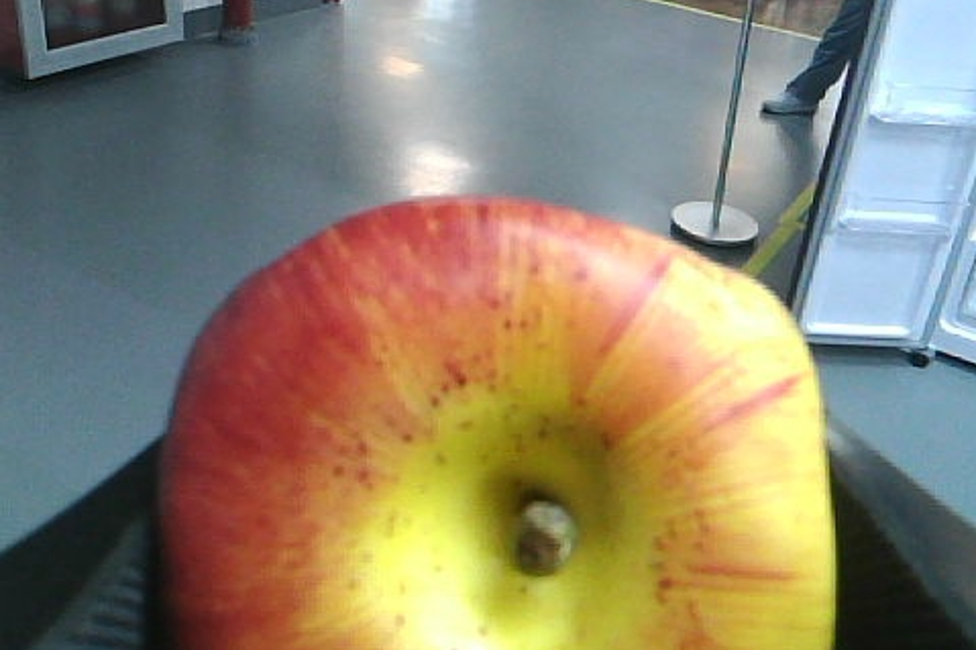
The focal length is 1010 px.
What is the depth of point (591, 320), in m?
0.09
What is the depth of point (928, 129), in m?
2.28
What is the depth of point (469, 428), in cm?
9.3
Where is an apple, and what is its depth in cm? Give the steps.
Pixel: (496, 477)
Endpoints: (161, 470), (826, 470)
Size in pixels = 826 - 161 = 665 px
Actual size ≈ 6.2 cm
Distance = focal length · actual size / size in pixels = 1010 · 6.2 / 665 = 9.4 cm
